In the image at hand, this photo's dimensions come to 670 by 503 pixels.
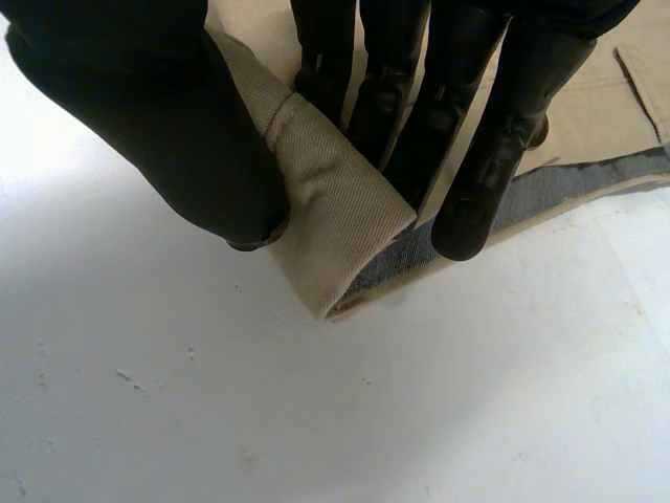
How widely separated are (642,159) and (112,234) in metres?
0.248

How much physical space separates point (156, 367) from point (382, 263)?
78 mm

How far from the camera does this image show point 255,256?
13.0 cm

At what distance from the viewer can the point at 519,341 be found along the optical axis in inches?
6.02

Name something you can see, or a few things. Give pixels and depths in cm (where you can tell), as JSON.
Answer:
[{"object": "tan garment", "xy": [335, 199]}, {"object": "white table", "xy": [314, 419], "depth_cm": 12.1}]

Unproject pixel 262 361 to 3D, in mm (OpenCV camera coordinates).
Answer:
(-20, 33, 121)

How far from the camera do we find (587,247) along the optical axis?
182 mm

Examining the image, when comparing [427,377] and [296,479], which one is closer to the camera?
[296,479]

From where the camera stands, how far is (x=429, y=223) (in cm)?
15.6

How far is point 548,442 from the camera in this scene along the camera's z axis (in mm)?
144

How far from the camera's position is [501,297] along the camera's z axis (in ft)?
0.513

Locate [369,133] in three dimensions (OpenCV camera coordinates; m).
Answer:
(0.012, -0.037, 0.135)

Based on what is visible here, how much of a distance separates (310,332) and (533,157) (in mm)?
131

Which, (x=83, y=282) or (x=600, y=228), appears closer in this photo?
(x=83, y=282)

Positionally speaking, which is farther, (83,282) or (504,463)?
(504,463)

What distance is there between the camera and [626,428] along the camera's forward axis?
0.516 ft

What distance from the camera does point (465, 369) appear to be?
142 mm

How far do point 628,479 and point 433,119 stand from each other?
0.486ft
